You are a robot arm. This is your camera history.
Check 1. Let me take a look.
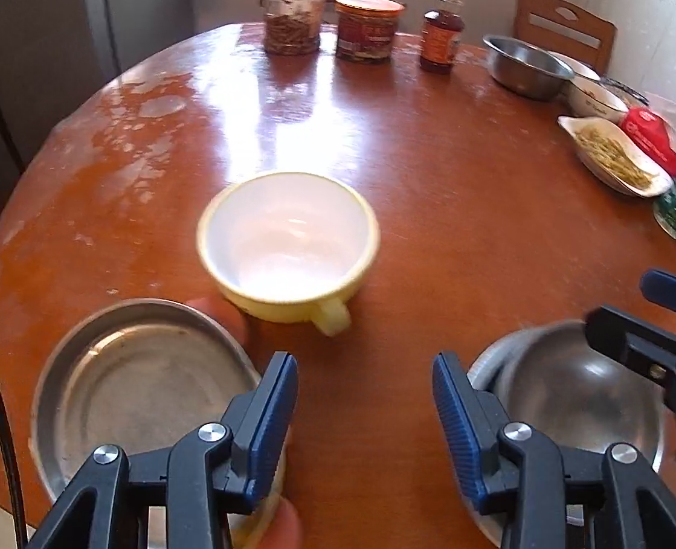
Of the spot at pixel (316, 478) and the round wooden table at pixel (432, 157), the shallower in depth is the spot at pixel (316, 478).
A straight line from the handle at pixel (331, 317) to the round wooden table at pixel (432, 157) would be 0.239 m long.
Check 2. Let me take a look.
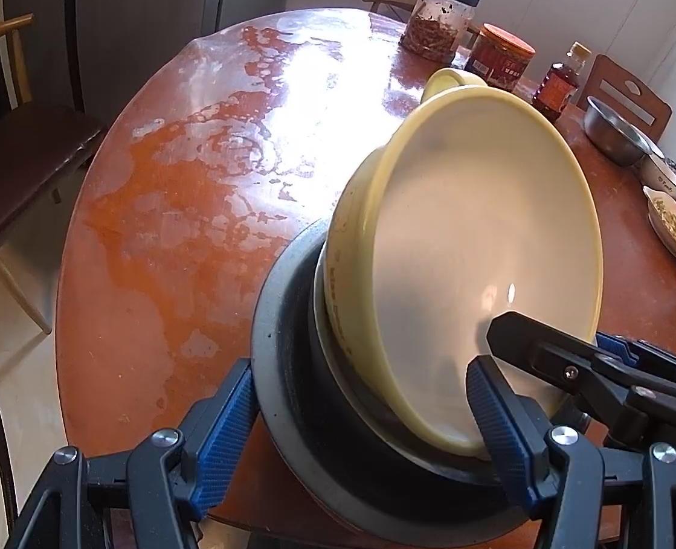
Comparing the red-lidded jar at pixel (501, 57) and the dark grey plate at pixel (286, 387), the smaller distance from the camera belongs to the dark grey plate.
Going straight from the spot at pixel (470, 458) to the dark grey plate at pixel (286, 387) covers 0.063 m.
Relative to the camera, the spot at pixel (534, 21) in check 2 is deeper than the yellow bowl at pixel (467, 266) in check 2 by 0.887 m.
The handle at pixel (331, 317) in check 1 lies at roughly 0.208 m from the camera.
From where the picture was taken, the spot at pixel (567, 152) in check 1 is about 0.413 m away.
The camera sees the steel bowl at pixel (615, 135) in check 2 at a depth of 0.490 m.
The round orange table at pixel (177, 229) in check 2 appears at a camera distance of 0.222 m.
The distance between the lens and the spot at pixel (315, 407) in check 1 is 0.213 m.
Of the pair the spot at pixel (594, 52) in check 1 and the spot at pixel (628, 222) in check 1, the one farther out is the spot at pixel (594, 52) in check 1.
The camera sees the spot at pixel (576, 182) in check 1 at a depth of 0.374 m.
